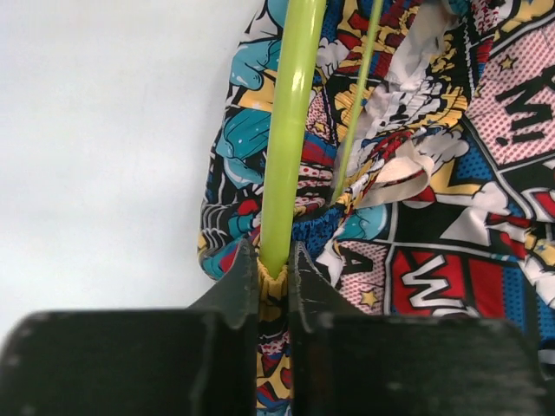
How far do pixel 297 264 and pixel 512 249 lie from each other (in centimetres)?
18.2

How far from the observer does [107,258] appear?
353mm

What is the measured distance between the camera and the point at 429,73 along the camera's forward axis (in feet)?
0.846

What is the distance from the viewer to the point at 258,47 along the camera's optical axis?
0.290m

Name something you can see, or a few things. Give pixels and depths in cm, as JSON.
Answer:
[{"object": "elastic waistband", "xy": [312, 232], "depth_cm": 15.6}]

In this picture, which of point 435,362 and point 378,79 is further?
point 378,79

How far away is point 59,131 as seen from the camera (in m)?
0.374

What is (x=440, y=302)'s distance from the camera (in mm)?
249

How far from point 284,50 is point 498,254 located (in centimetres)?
19.9

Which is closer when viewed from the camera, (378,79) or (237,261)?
(237,261)

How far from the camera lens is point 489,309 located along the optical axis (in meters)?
0.232

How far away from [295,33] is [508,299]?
217mm

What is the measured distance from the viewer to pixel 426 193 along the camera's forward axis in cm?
26.6

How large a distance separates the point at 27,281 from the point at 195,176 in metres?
0.232

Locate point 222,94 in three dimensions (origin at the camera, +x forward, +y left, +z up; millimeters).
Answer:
(334, 57, 115)

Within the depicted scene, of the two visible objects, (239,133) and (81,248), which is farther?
(81,248)

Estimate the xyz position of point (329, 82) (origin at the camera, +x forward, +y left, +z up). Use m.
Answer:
(0.288, -0.042, 0.109)

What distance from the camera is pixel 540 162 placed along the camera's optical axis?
0.799ft
